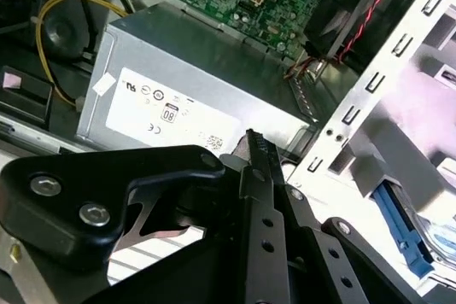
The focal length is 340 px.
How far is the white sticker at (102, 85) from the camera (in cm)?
22.2
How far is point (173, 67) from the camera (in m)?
0.20
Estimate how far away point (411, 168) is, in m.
0.30
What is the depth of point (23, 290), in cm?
7.8
